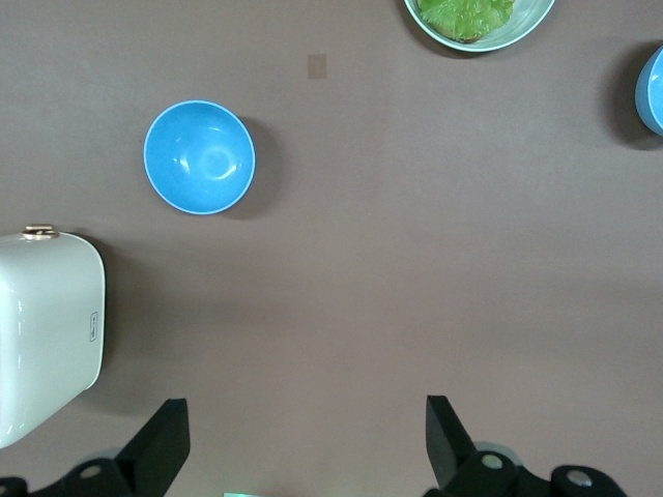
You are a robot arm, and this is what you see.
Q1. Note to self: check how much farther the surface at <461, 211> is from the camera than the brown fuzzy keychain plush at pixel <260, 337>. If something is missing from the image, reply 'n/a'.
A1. n/a

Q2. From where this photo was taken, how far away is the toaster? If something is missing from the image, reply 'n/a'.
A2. 45.0 centimetres

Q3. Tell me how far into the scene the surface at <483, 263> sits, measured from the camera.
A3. 55.7 centimetres

